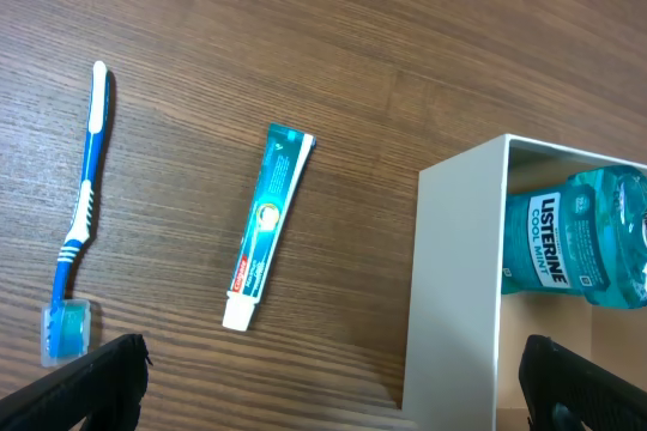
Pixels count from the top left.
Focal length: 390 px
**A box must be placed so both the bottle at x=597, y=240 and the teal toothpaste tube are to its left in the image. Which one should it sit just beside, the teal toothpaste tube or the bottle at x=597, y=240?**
the bottle

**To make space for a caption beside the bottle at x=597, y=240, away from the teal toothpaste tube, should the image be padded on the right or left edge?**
right

